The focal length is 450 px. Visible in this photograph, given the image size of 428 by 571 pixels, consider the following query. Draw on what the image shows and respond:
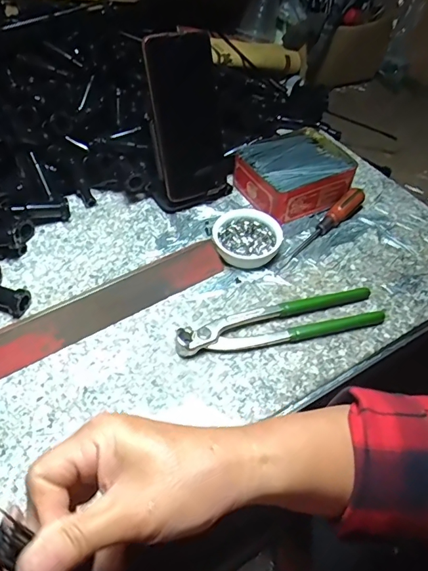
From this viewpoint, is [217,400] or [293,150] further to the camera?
[293,150]

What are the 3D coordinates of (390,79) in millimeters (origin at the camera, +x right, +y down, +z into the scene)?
(336, -391, 862)

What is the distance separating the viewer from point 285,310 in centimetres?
43.9

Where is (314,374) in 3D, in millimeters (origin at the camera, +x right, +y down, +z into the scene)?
(89, 79, 405)

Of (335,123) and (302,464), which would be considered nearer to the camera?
(302,464)

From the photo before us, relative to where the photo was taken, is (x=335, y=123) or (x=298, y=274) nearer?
(x=298, y=274)

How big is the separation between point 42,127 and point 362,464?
47.5 centimetres

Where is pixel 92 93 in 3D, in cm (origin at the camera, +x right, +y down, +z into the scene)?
(-15.2, -24.1, 57.1)

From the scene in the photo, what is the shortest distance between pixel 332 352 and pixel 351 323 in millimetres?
37

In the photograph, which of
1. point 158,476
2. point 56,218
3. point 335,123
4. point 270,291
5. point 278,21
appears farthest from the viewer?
point 278,21

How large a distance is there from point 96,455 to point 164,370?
177mm

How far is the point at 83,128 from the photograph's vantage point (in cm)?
53.9

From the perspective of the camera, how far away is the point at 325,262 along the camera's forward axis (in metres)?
0.498

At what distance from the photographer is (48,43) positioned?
561mm

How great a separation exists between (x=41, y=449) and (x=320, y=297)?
28.4 cm

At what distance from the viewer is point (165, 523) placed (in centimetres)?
21.1

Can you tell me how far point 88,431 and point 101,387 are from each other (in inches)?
6.38

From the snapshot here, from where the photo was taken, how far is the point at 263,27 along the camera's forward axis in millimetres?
751

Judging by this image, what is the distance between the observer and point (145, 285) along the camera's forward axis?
0.444 meters

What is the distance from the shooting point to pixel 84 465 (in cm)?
22.3

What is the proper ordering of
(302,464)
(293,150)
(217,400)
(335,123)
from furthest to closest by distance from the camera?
(335,123) > (293,150) > (217,400) > (302,464)

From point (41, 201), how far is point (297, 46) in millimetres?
501

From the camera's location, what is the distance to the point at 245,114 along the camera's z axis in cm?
59.2
